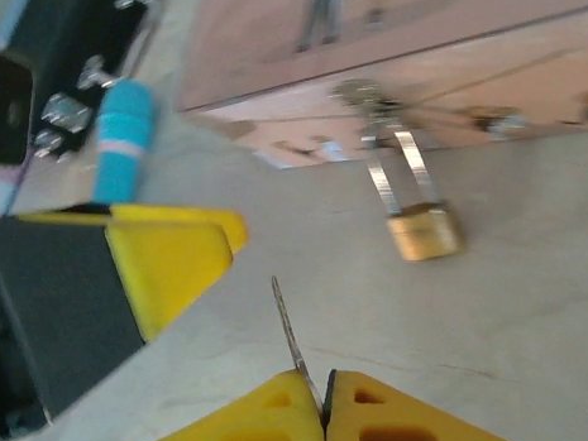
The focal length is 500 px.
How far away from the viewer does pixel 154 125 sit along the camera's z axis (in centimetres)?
46.9

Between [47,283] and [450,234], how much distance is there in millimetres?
169

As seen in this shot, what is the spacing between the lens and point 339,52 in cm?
21.1

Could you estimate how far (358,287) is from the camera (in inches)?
10.73

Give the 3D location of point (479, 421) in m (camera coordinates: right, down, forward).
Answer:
(0.081, 0.087, 0.212)

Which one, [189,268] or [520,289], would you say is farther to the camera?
[520,289]

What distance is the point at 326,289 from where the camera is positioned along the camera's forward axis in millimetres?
287

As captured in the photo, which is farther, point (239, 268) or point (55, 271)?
point (239, 268)

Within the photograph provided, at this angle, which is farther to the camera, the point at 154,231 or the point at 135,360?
the point at 135,360

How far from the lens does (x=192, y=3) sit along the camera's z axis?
49.5 cm

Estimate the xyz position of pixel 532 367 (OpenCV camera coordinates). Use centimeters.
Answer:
(10.1, 6.2, 20.4)

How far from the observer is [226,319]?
33.3 centimetres

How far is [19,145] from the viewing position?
7.96 inches

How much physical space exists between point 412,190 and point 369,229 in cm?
3.3

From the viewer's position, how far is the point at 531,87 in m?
0.188

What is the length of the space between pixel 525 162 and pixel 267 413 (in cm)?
20.2

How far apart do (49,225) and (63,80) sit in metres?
0.446

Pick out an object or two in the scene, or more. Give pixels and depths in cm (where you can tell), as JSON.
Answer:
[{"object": "thin metal key", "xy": [287, 324]}, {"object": "padlock", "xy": [424, 231], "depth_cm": 23.4}]
